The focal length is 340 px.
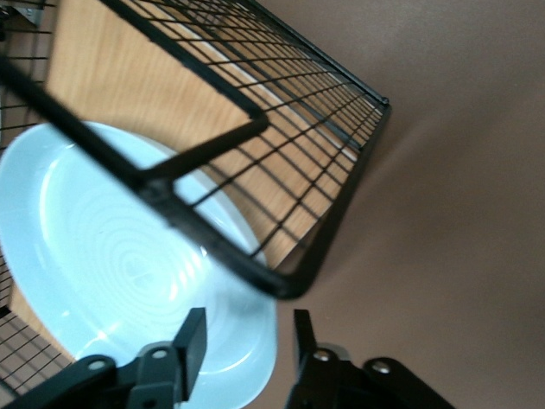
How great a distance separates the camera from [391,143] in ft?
0.920

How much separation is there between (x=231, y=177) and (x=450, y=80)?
0.233 m

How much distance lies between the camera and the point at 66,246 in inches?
8.19

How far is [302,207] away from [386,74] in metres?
0.175

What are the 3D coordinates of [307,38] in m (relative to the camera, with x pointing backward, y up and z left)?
(-0.275, 0.137, -0.029)

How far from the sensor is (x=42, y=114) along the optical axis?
0.054 m

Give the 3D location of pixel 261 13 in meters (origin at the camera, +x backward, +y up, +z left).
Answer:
(-0.275, 0.157, 0.009)

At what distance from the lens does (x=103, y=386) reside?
0.103 meters

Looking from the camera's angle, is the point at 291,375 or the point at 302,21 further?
the point at 291,375

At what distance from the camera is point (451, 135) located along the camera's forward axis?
26.1 centimetres

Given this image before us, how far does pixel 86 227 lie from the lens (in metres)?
0.194

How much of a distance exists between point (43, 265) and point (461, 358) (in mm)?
375

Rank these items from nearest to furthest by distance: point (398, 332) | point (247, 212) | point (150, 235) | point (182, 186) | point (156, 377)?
point (156, 377) → point (182, 186) → point (247, 212) → point (150, 235) → point (398, 332)

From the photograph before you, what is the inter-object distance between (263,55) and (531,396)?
15.47 inches

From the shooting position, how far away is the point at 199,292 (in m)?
0.183

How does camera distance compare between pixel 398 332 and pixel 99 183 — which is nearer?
pixel 99 183

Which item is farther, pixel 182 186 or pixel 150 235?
pixel 150 235

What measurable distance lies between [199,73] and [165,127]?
0.063 meters

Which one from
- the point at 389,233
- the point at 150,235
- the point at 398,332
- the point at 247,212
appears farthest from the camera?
the point at 398,332

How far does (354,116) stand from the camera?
0.176 m

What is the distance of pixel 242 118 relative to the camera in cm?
13.8

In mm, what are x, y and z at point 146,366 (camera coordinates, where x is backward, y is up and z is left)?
(-109, -53, 42)

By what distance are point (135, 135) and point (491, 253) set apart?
29.1 centimetres
